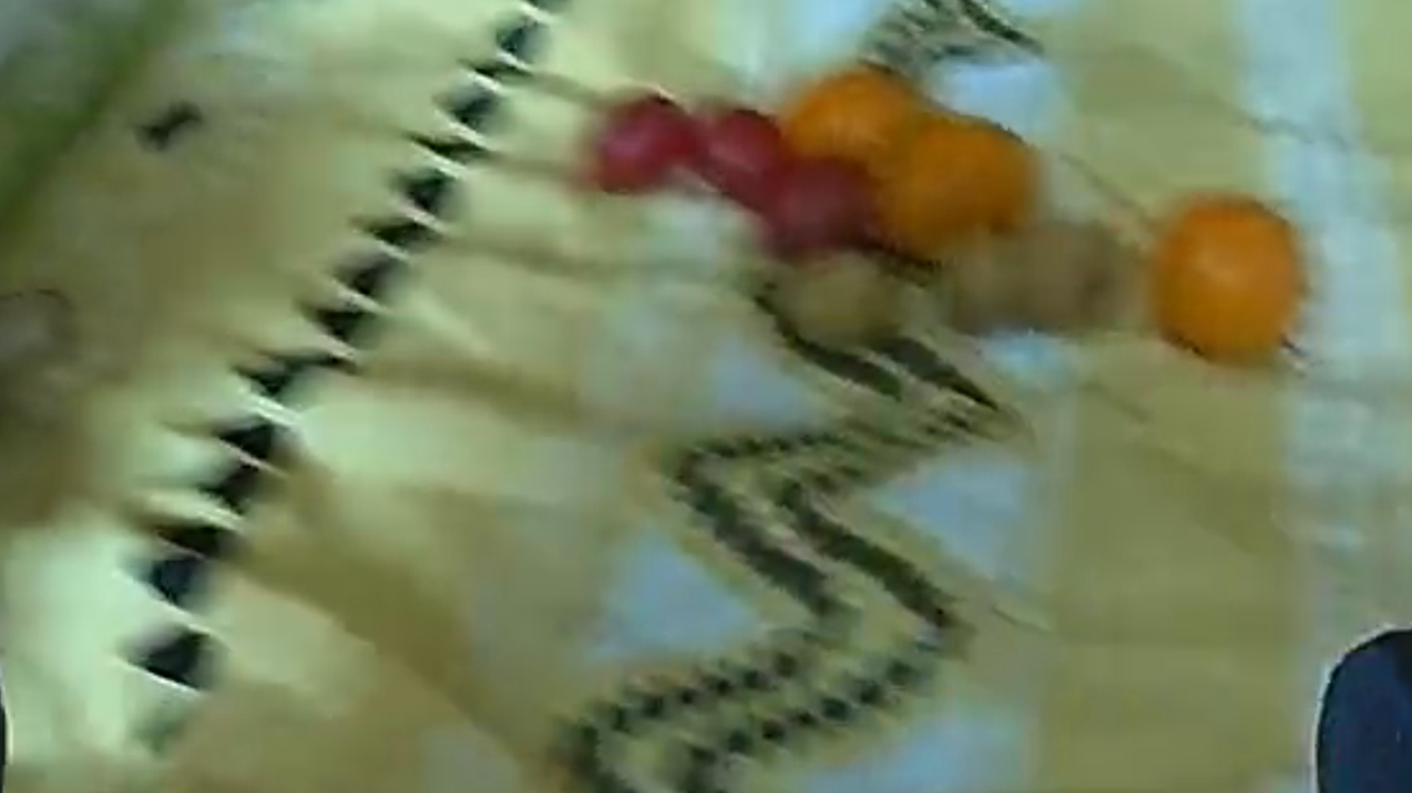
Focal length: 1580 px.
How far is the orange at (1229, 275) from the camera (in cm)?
35.3
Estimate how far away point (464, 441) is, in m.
0.342
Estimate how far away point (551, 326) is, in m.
0.380
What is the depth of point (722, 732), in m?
0.282
